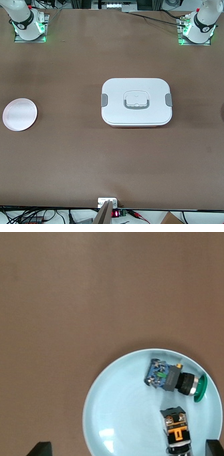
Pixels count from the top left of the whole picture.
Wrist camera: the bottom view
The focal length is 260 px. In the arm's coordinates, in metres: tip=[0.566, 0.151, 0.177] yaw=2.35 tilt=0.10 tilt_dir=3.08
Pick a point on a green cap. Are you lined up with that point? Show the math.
Green cap: pixel (174, 379)
Where the gripper would land: (129, 391)
Gap right in the image ≈ 0.059 m
Gap up in the image ≈ 0.018 m
Image right, in the arm's axes = (cos(yaw), sin(yaw)) = (cos(2.35), sin(2.35)) = (-0.703, 0.711)
Image up, in the arm's axes = (-sin(yaw), cos(yaw)) = (-0.711, -0.703)
Move = gap right · image right + gap up · image up = 0.059 · (-0.703, 0.711) + 0.018 · (-0.711, -0.703) = (-0.054, 0.029) m
Target = tip + move = (0.566, 0.151) + (-0.054, 0.029) = (0.512, 0.180) m
Length of the move = √((-0.054)² + 0.029²) = 0.061 m
Lined up (within 0.02 m)? 0.061 ≥ 0.02, so no
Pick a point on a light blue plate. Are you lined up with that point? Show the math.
Light blue plate: pixel (124, 418)
Where the gripper would land: (129, 391)
Gap right in the image ≈ -0.006 m
Gap up in the image ≈ -0.036 m
Image right, in the arm's axes = (cos(yaw), sin(yaw)) = (cos(2.35), sin(2.35)) = (-0.703, 0.711)
Image up, in the arm's axes = (-sin(yaw), cos(yaw)) = (-0.711, -0.703)
Move = gap right · image right + gap up · image up = -0.006 · (-0.703, 0.711) + (-0.036) · (-0.711, -0.703) = (0.030, 0.021) m
Target = tip + move = (0.566, 0.151) + (0.030, 0.021) = (0.596, 0.172) m
Length of the move = √(0.030² + 0.021²) = 0.037 m
Lined up (within 0.02 m)? 0.037 ≥ 0.02, so no
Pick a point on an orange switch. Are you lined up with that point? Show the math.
Orange switch: pixel (176, 434)
Where the gripper would land: (129, 391)
Gap right in the image ≈ 0.058 m
Gap up in the image ≈ -0.051 m
Image right, in the arm's axes = (cos(yaw), sin(yaw)) = (cos(2.35), sin(2.35)) = (-0.703, 0.711)
Image up, in the arm's axes = (-sin(yaw), cos(yaw)) = (-0.711, -0.703)
Move = gap right · image right + gap up · image up = 0.058 · (-0.703, 0.711) + (-0.051) · (-0.711, -0.703) = (-0.005, 0.077) m
Target = tip + move = (0.566, 0.151) + (-0.005, 0.077) = (0.561, 0.228) m
Length of the move = √((-0.005)² + 0.077²) = 0.077 m
Lined up (within 0.02 m)? 0.077 ≥ 0.02, so no
